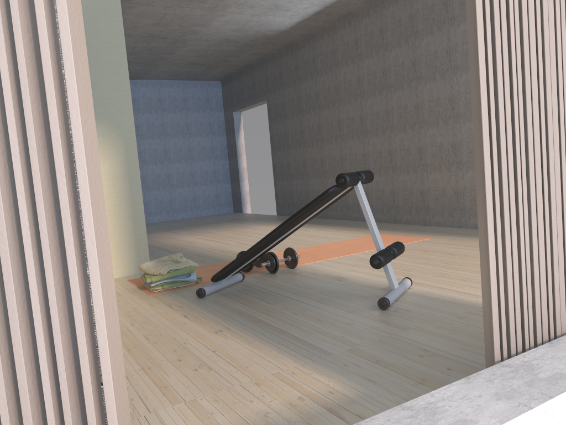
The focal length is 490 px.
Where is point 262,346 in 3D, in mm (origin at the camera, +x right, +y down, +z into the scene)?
(-92, 613, 2242)

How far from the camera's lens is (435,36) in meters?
5.32

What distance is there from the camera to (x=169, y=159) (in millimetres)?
9763

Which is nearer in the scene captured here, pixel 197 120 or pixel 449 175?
pixel 449 175

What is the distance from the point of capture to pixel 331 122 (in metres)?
7.11

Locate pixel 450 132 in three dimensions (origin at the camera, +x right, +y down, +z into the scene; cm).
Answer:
(181, -86, 530)

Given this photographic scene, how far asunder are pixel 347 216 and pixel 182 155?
428cm

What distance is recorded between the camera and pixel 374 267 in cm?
265

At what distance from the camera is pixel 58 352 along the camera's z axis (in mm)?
744

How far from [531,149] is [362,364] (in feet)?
3.47

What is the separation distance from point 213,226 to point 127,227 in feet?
11.9

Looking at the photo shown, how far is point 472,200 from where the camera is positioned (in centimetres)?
515

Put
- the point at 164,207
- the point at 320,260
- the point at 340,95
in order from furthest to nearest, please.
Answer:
the point at 164,207, the point at 340,95, the point at 320,260

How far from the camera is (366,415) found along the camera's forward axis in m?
1.55

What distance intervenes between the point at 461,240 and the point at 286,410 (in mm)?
3371

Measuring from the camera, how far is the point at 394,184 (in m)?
6.13

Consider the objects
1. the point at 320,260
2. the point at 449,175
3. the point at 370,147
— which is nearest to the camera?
the point at 320,260

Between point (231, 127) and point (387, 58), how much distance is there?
4699 millimetres

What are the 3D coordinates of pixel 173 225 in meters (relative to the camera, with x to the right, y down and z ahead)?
(-1.93, 0.23, 8.67)

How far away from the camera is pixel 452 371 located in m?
1.81

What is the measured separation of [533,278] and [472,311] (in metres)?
1.20

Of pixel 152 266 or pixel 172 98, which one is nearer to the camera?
pixel 152 266

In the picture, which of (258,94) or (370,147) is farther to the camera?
(258,94)
